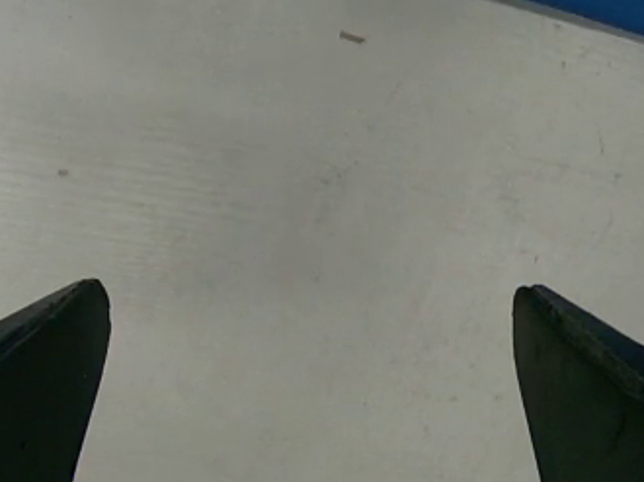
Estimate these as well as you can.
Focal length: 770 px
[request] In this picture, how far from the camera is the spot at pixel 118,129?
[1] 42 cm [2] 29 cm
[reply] [2]
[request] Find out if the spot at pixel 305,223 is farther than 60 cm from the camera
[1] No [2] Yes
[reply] [1]
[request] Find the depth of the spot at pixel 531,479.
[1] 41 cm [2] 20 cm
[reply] [1]
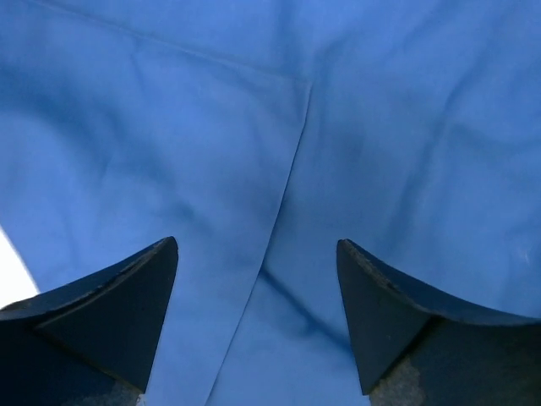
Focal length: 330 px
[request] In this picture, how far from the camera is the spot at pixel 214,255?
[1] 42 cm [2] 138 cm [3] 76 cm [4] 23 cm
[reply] [4]
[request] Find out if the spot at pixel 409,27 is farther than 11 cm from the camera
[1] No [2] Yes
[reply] [2]
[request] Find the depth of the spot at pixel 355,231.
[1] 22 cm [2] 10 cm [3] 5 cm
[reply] [1]
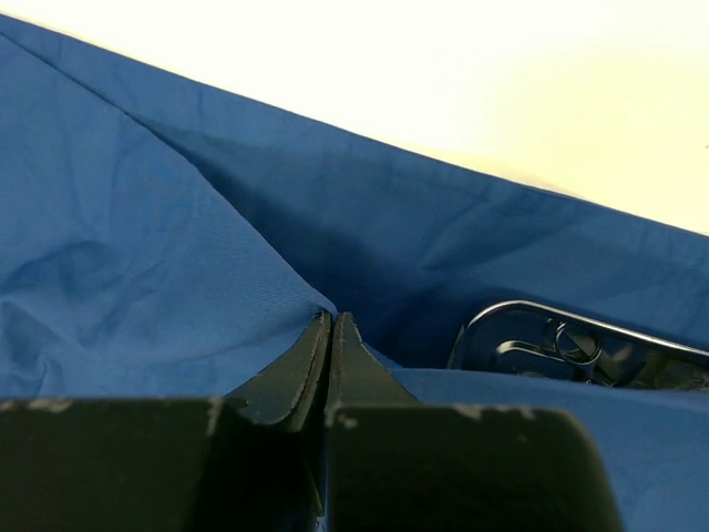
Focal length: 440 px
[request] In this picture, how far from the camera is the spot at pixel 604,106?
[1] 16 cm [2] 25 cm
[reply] [2]
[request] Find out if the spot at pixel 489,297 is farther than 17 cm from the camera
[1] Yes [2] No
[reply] [1]
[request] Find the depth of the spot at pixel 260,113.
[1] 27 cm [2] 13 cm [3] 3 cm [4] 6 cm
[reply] [1]
